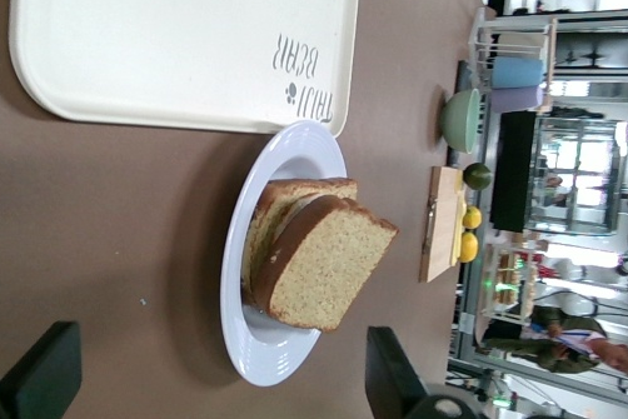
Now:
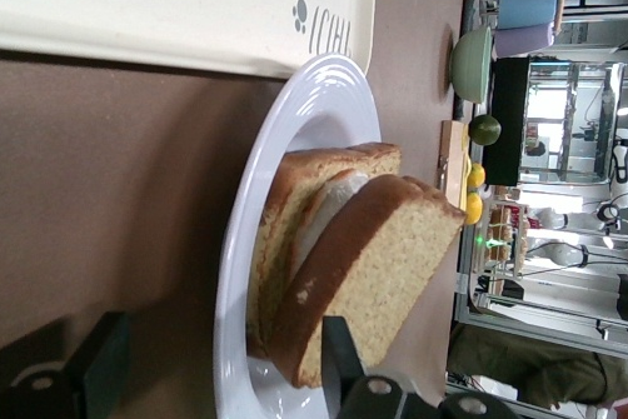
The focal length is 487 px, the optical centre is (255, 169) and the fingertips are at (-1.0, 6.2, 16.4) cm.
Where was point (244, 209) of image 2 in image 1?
[242, 207]
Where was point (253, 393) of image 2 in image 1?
[243, 318]
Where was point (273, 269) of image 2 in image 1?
[260, 247]
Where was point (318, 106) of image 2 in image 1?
[294, 152]
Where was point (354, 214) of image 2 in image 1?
[305, 214]
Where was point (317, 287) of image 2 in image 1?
[281, 253]
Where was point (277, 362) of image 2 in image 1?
[258, 299]
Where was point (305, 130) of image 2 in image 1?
[286, 166]
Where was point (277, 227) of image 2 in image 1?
[263, 221]
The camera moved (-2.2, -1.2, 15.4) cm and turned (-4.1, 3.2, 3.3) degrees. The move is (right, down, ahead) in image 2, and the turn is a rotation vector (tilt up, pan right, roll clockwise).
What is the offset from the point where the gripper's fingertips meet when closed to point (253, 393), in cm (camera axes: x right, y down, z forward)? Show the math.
Match in image 1: (243, 318)
Lens distortion: small
Without the rotation = (243, 318) rotated by (4.1, -3.2, -3.3) degrees = (224, 282)
Shift in y = 282 - 393 = -111 px
Pixels from centre = 282 - 169 = 113 px
Depth = (focal length * move down - pixels from centre * move ahead) / shift = (487 * (-1.2) - 113 * 15.4) / (-111) = (-584.4 - 1740.2) / (-111) = -2324.6 / (-111) = 20.9 cm
Right of the camera = (x - centre x) * depth / focal length = (253 - 255) * 20.9 / 487 = -0.1 cm
Down from the camera = (y - centre y) * depth / focal length = (393 - 169) * 20.9 / 487 = 9.6 cm
Offset = (right, down, depth) - fingertips = (-0.1, 9.6, 20.9) - (-1.0, 6.2, 16.4) = (0.9, 3.4, 4.5) cm
Between the fingers? no
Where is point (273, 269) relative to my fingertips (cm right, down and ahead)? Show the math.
Match in image 1: (260, 247)
Lens distortion: small
Without the rotation = (260, 247) rotated by (4.1, -3.2, -3.3) degrees = (236, 212)
Shift in y = 212 - 269 = -57 px
Pixels from centre = 212 - 169 = 43 px
Depth = (focal length * move down - pixels from centre * move ahead) / shift = (487 * (-1.2) - 43 * 15.4) / (-57) = (-584.4 - 662.2) / (-57) = -1246.6 / (-57) = 21.9 cm
Right of the camera = (x - centre x) * depth / focal length = (273 - 255) * 21.9 / 487 = 0.8 cm
Down from the camera = (y - centre y) * depth / focal length = (269 - 169) * 21.9 / 487 = 4.5 cm
Offset = (right, down, depth) - fingertips = (0.8, 4.5, 21.9) - (-1.0, 6.2, 16.4) = (1.8, -1.7, 5.5) cm
Between the fingers? no
